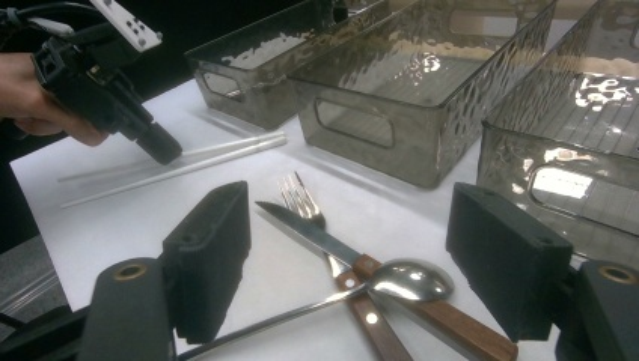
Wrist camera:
Of the fork at [302, 197] and the spoon at [410, 280], the lower depth value goes to the spoon.
Of the knife at [317, 235] and pixel [148, 242], the lower depth value goes to the knife at [317, 235].
Of pixel [457, 276] and pixel [130, 283], the lower depth value goes to pixel [130, 283].
Of pixel [451, 336] and pixel [97, 136], the lower depth value goes to pixel [451, 336].
